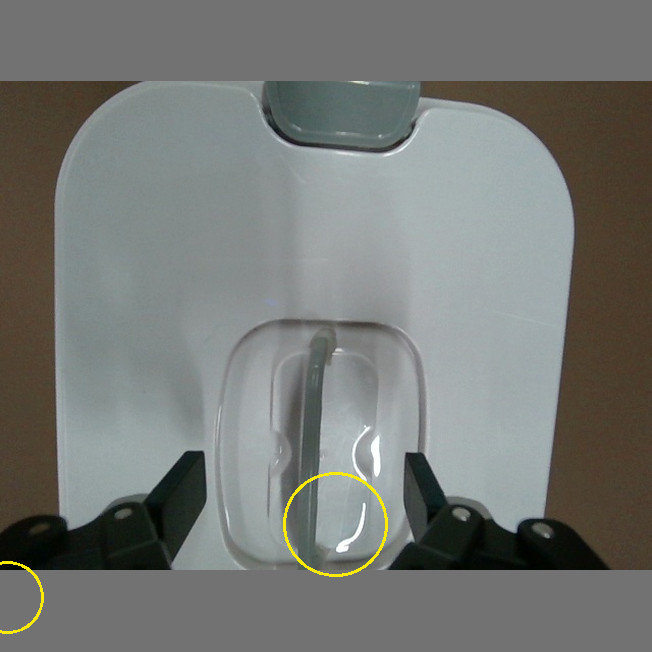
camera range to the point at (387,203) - 17.1 centimetres
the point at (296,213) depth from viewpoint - 16.8 centimetres
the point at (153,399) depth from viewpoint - 17.3 centimetres
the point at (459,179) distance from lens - 17.3 centimetres
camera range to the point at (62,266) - 16.3 centimetres
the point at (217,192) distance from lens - 16.4 centimetres
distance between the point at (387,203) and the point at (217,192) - 7.2 centimetres
